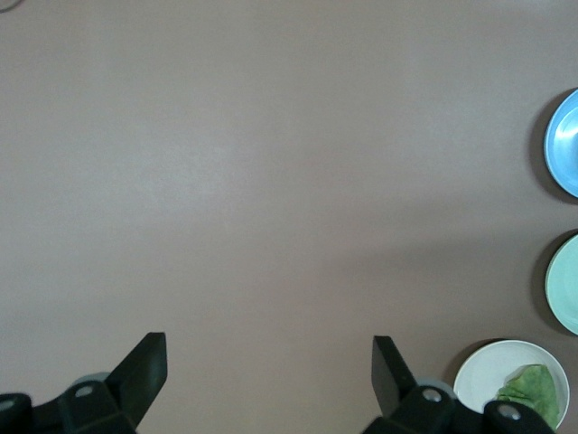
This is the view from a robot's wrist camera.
the lettuce @ [531, 390] range from camera:
0.60 m
the lettuce @ [531, 390] distance from pixel [162, 121]:
0.79 m
estimated 3D distance, pixel [354, 93] to pixel [95, 36]:
0.44 m
point-to-point distance pixel [200, 14]–pixel [396, 330]:
0.63 m
pixel [162, 121] z distance from camera:
0.59 m
true distance pixel [136, 150] to pixel [468, 237]:
0.59 m
pixel [396, 330] depth:
0.62 m
pixel [136, 150] z distance from camera:
0.59 m
